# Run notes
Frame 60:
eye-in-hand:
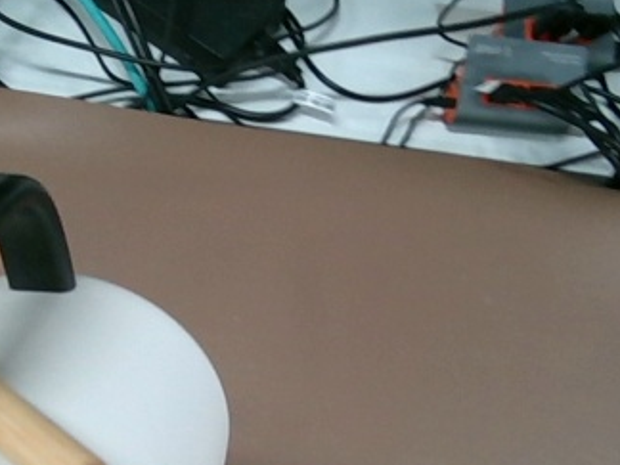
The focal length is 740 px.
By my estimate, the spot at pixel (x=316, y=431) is forty-seven centimetres from the camera.
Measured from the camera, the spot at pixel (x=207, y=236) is fifty-one centimetres away.
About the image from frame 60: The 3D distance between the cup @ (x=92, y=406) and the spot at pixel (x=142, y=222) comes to thirty-seven centimetres.
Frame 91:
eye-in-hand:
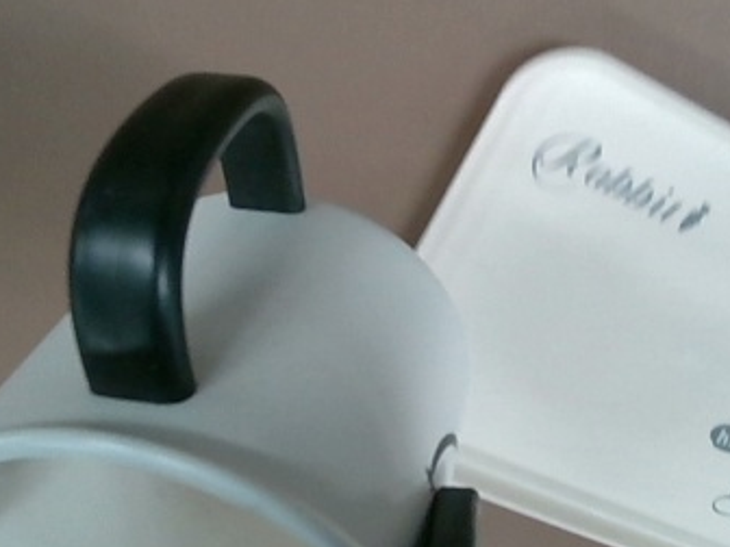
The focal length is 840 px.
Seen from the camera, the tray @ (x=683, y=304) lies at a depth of thirty-nine centimetres.
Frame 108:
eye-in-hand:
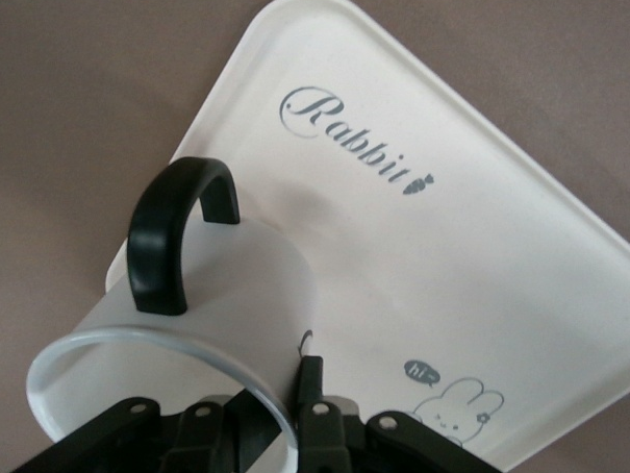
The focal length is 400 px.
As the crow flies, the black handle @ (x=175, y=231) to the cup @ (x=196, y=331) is three centimetres.
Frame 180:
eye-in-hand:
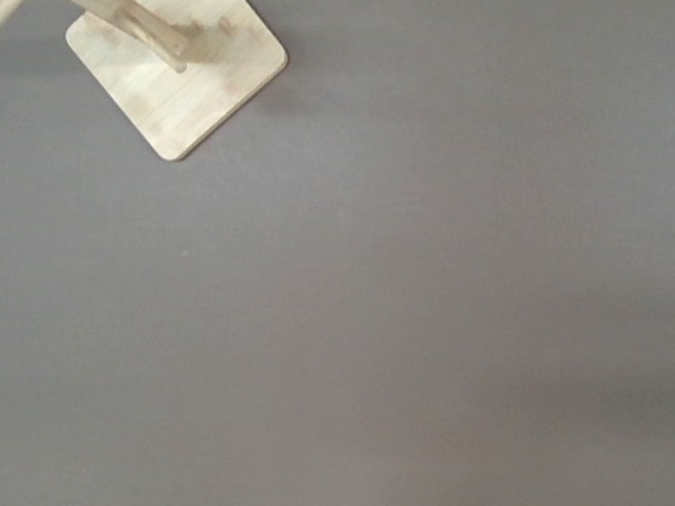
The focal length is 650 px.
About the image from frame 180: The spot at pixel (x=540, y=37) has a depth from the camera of sixty-one centimetres.
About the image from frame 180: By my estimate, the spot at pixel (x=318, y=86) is sixty-five centimetres from the camera.
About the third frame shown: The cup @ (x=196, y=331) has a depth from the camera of twelve centimetres.
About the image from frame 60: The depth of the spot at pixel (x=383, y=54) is sixty-two centimetres.
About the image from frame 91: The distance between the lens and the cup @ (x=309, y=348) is fifteen centimetres.
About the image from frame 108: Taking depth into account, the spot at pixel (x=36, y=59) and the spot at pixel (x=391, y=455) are twenty-three centimetres apart.
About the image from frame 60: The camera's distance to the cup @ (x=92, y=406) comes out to fourteen centimetres.
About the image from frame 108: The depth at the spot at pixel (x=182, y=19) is nineteen centimetres.
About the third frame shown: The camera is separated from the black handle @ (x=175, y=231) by twelve centimetres.
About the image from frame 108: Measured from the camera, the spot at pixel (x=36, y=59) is twenty centimetres away.
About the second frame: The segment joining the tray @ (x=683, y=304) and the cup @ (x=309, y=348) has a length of thirty centimetres.
